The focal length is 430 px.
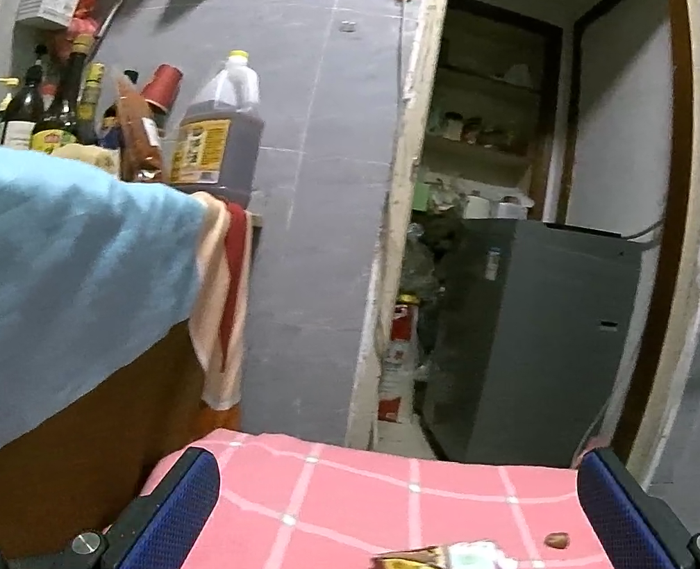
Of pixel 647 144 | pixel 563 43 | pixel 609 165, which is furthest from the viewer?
pixel 563 43

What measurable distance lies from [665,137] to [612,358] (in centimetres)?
76.9

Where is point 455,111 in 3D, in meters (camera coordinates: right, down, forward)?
(0.501, -0.874, 1.960)

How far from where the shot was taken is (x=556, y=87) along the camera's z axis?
1.830 m

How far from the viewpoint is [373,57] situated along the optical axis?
2.287 ft

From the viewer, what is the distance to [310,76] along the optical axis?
699mm

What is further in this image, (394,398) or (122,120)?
(394,398)

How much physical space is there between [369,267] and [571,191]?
144.8 cm

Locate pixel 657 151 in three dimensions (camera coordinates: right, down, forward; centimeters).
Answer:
(100.8, -48.4, 110.5)

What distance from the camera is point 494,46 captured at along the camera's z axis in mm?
1913

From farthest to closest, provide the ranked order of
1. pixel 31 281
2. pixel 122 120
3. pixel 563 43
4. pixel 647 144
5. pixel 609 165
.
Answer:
pixel 563 43, pixel 609 165, pixel 647 144, pixel 122 120, pixel 31 281

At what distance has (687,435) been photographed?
0.768m

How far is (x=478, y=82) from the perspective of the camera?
1939 mm

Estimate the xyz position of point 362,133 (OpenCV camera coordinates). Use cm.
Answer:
(1.8, -26.6, 71.4)

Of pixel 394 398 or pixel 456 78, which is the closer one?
pixel 394 398

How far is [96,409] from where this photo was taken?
0.242 meters

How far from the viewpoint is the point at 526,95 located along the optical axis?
1.933 m

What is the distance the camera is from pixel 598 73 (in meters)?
1.515

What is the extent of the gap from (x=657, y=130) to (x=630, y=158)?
183 mm

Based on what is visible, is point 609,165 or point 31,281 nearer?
point 31,281

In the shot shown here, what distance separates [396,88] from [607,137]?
123.7 cm

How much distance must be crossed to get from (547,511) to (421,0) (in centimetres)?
85.6

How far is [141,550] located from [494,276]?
1199mm
